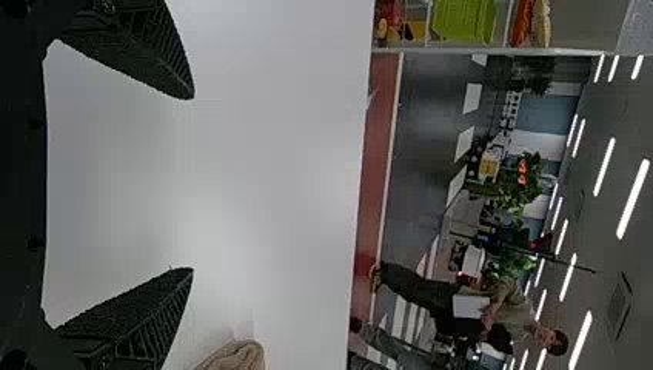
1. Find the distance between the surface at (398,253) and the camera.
4094 millimetres
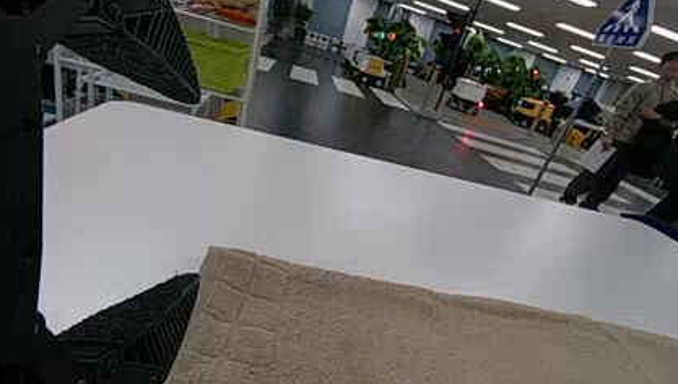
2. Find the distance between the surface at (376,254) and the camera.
405 millimetres
